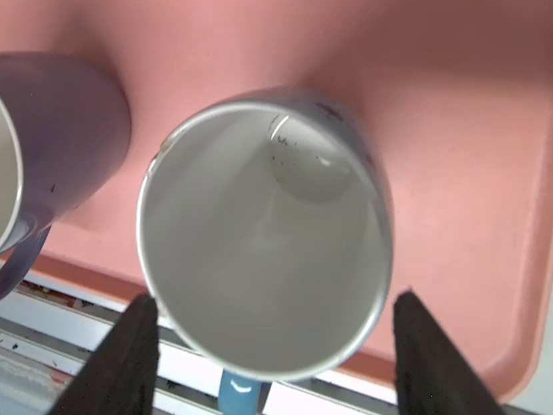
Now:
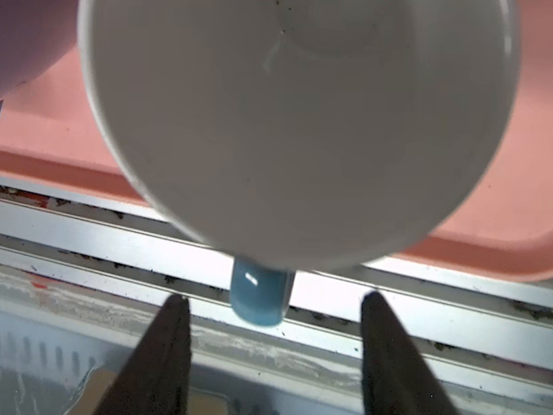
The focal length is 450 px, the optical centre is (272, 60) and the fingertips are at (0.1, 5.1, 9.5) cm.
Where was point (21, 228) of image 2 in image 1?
[48, 325]
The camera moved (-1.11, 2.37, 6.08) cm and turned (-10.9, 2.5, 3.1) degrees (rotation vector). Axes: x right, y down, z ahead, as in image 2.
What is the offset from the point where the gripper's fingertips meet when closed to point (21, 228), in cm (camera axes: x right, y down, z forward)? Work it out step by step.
Same point in image 1: (48, 325)
Lens distortion: small, but non-square pixels can throw off triangulation
Depth ~ 25.1 cm
Right of the camera ~ -14.1 cm
Down from the camera ~ 8.8 cm
From the fingertips = (right, down, depth) - fingertips = (-14.1, 8.8, 25.1) - (0.1, 5.1, 9.5) = (-14.2, 3.7, 15.6) cm
Would closing now pinch that exact spot? no
